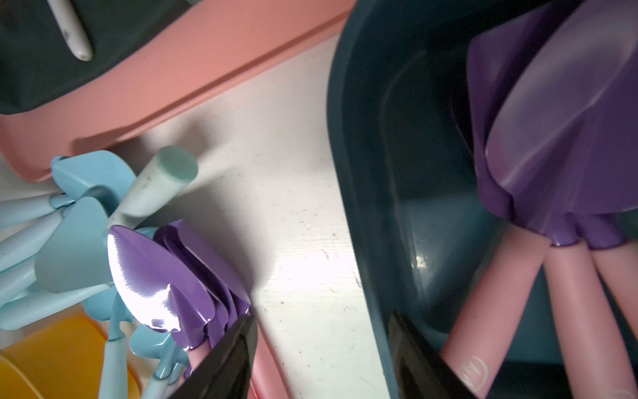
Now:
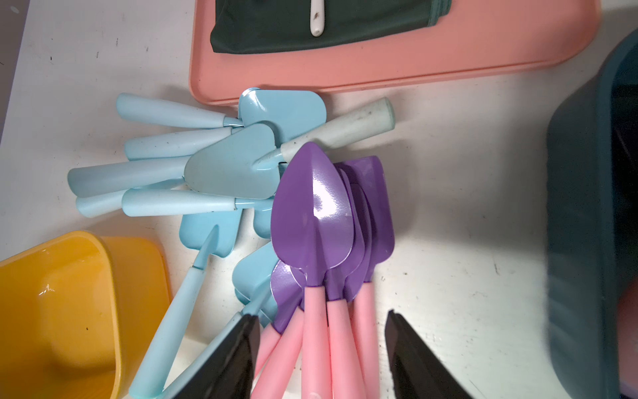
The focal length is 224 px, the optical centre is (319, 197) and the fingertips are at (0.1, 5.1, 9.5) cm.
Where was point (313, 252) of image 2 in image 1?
[181, 319]
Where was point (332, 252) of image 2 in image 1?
[199, 311]
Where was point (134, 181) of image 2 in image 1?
[1, 298]
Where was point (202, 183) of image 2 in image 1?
[59, 280]
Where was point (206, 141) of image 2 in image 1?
[44, 234]
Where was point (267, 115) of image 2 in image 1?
[88, 183]
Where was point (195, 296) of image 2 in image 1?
[124, 363]
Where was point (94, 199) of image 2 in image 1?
out of view
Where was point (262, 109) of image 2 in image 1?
[78, 180]
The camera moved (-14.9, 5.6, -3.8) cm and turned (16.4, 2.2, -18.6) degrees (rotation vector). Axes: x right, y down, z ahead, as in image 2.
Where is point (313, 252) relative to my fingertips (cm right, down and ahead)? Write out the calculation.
Match in image 1: (181, 319)
Lens distortion: small
With the camera's turn undone = (181, 319) rotated by (-16.4, -2.2, 18.6) degrees = (88, 354)
Shift in x = 88 - 313 = -225 px
Pixels from centre = 88 - 319 = -231 px
Depth = (focal length * move right - pixels from centre * move ahead) / shift = (224 * (-14.9) - (-231) * (-3.8)) / (-225) = (-3337.6 - 877.8) / (-225) = -4215.4 / (-225) = 18.7 cm
Right of the camera ~ -0.6 cm
Down from the camera ~ 4.4 cm
Offset = (right, down, depth) - fingertips = (-0.6, 4.4, 18.7) - (0.1, 5.1, 9.5) = (-0.7, -0.7, 9.2) cm
Is that point where the fingertips would close? no
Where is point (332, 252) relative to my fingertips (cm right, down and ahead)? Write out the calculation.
Match in image 1: (199, 311)
Lens distortion: small
With the camera's turn undone = (199, 311) rotated by (-16.4, -2.2, 18.6) degrees = (115, 351)
Shift in x = 115 - 332 = -217 px
Pixels from centre = 115 - 319 = -204 px
Depth = (focal length * move right - pixels from centre * move ahead) / shift = (224 * (-14.9) - (-204) * (-3.8)) / (-217) = (-3337.6 - 775.2) / (-217) = -4112.8 / (-217) = 19.0 cm
Right of the camera ~ 1.0 cm
Down from the camera ~ 4.4 cm
Offset = (right, down, depth) - fingertips = (1.0, 4.4, 19.0) - (0.1, 5.1, 9.5) = (0.9, -0.7, 9.5) cm
Is that point where the fingertips would close? no
